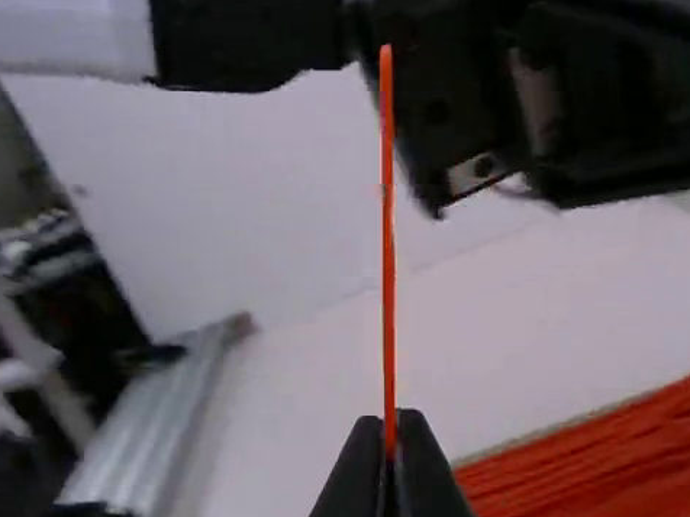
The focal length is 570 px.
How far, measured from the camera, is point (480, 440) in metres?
0.495

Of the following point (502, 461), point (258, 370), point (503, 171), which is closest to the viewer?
point (503, 171)

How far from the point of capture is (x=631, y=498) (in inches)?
14.66

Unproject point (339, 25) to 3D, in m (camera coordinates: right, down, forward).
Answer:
(-0.002, -0.082, 0.198)

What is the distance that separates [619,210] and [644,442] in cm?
45.6

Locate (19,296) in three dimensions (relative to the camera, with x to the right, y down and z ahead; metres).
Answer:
(-1.012, 0.116, 1.846)

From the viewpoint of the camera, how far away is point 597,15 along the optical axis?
101 mm

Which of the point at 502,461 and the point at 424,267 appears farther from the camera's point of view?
the point at 424,267

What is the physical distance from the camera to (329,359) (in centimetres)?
73.0

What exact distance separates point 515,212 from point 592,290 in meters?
0.229

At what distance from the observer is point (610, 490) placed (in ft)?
1.264

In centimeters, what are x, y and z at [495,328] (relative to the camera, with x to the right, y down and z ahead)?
(17.1, 7.9, 63.9)

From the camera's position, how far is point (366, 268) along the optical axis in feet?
2.829

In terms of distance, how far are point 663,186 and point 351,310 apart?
73.1 cm

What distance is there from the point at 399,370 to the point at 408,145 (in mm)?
521

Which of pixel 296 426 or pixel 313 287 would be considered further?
pixel 313 287

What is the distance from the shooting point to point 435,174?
0.507 ft

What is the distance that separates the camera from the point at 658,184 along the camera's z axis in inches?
4.45

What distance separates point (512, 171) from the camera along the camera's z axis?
0.155 meters

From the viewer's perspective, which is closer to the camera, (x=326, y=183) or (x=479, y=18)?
(x=479, y=18)

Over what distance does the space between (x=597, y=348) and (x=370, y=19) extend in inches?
19.48

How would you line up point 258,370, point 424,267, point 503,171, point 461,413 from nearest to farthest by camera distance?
point 503,171 → point 461,413 → point 258,370 → point 424,267

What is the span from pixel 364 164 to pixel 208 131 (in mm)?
221
